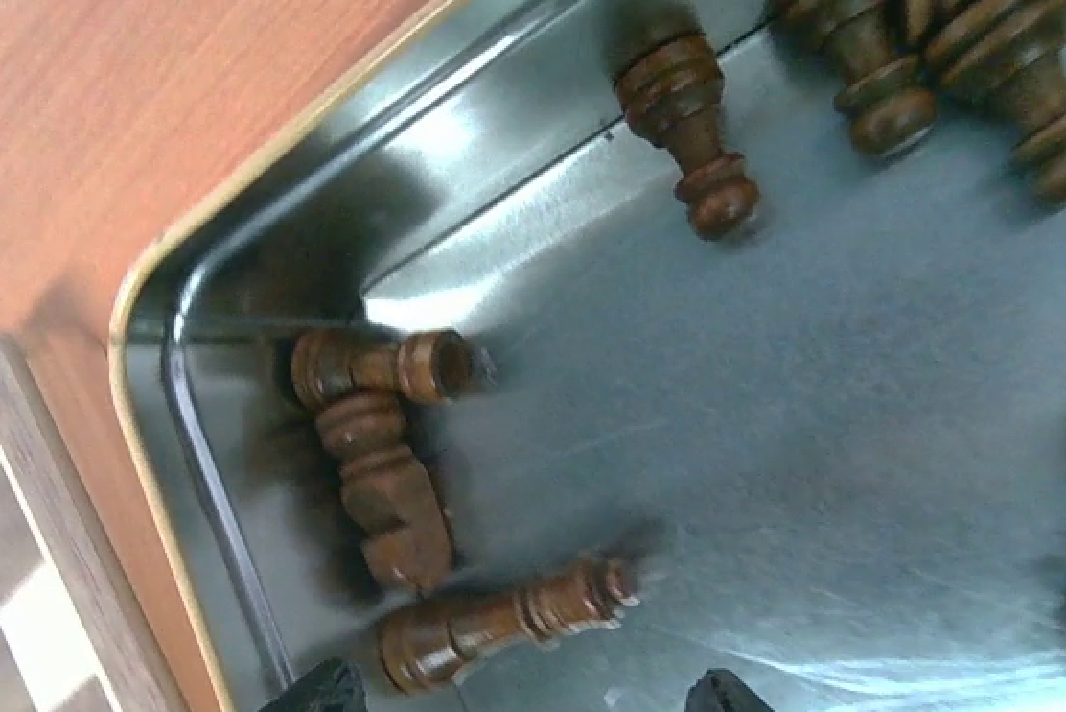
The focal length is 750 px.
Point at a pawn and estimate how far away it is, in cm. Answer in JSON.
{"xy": [670, 91], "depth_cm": 10.8}
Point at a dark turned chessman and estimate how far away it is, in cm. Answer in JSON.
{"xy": [432, 638], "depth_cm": 13.8}
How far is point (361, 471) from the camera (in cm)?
14.0
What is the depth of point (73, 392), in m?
0.186
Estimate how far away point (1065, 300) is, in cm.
10.2
